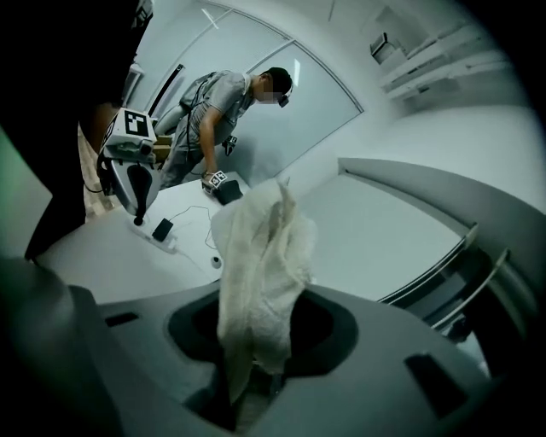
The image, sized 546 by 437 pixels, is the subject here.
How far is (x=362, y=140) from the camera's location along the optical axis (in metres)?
1.072

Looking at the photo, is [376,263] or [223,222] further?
[376,263]

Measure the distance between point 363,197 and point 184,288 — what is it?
103.8 centimetres

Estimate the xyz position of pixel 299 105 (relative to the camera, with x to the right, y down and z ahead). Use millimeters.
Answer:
(343, -1165, 1081)

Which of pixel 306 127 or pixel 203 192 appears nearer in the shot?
pixel 203 192

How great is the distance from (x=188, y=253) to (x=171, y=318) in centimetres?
56.9

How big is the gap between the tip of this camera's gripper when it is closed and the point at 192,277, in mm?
515

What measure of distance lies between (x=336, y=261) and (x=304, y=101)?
1.511 metres

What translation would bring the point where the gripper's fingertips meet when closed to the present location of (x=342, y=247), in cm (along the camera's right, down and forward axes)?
(35.5, 8.9, 42.9)

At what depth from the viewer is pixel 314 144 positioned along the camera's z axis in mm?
1230

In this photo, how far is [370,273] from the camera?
0.350 metres

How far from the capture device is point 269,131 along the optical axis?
1.250 m

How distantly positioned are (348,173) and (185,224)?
55.36 inches

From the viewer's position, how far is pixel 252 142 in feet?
4.330

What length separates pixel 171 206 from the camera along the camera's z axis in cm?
55.0

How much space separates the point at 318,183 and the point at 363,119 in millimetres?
891

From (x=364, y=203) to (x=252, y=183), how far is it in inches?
46.96

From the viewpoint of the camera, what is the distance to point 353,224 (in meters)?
0.592

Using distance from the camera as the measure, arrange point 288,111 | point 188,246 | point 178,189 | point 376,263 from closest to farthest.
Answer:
1. point 376,263
2. point 188,246
3. point 178,189
4. point 288,111

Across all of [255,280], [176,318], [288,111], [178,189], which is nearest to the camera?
[176,318]

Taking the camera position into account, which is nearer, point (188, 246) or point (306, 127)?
point (188, 246)

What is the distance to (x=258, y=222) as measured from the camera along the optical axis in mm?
83

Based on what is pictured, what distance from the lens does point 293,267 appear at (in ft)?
0.271

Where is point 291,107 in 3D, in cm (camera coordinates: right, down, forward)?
(25.5, -114.4, 110.8)

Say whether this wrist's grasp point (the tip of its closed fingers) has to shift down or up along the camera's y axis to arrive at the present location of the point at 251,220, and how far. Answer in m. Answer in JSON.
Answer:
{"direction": "up", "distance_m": 0.050}

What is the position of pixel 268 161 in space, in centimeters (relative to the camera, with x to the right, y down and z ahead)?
(1.3, -61.6, 138.4)

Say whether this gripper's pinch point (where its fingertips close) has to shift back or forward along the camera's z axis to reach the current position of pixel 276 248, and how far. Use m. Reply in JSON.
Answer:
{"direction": "back", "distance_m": 0.024}
